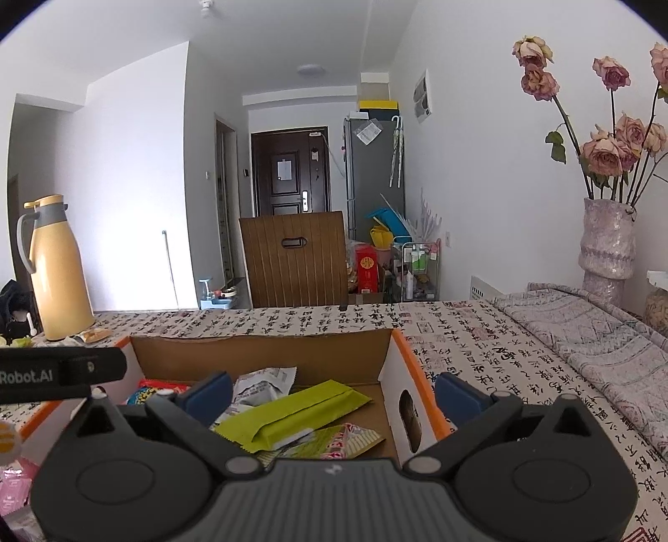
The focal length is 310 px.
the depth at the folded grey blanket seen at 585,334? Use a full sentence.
Seen from the camera, the folded grey blanket seen at 585,334 lies at a depth of 0.40 m.
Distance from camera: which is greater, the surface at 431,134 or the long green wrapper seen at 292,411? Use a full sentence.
Of the two, the surface at 431,134 and the long green wrapper seen at 292,411, the farther is the surface at 431,134.
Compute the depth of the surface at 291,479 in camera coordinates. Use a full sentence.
Measured from the camera, the surface at 291,479 is 0.05 m away.
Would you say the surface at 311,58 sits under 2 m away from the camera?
No.
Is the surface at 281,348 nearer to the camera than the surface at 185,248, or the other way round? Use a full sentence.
Measured from the camera, the closer of the surface at 185,248 and the surface at 281,348 is the surface at 281,348.
